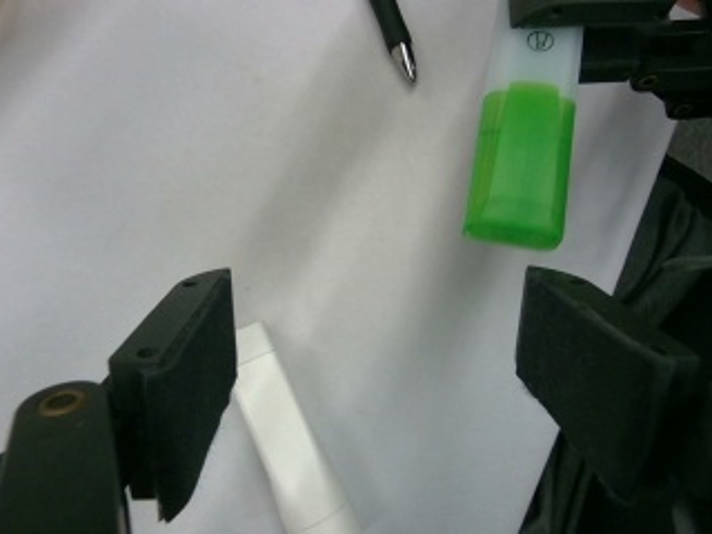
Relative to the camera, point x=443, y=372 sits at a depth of 7.9 inches.
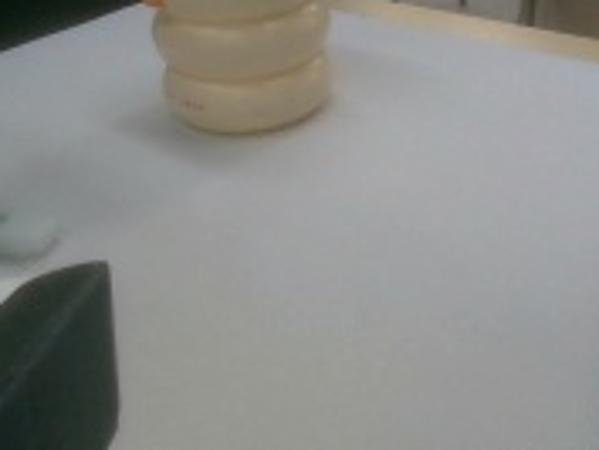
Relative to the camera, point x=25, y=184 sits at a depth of 15.8 inches.
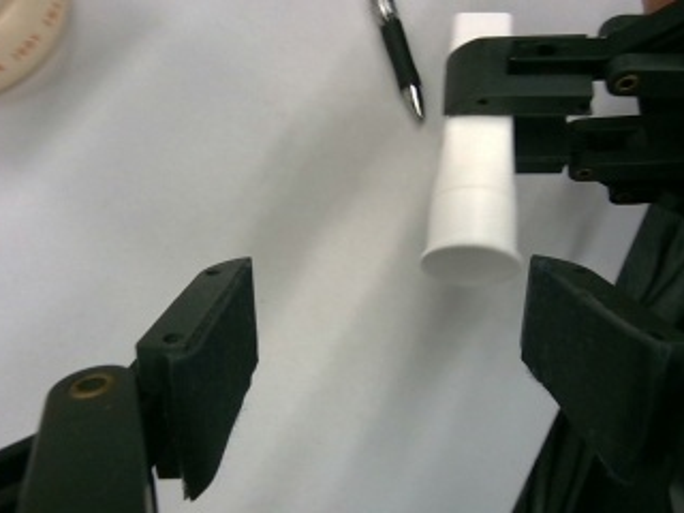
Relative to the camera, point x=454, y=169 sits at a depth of 5.8 inches.
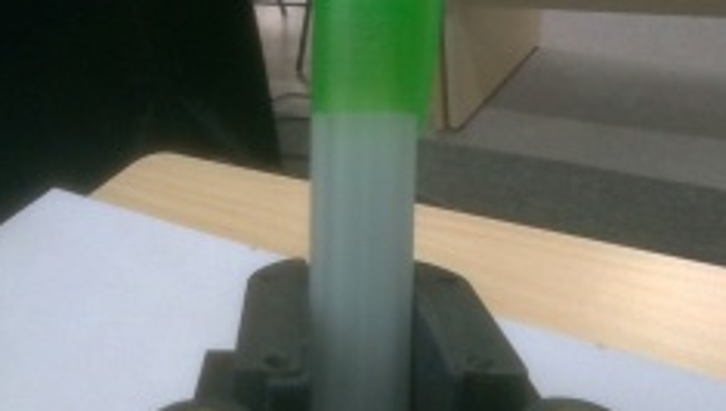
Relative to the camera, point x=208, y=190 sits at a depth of 19.7 inches.
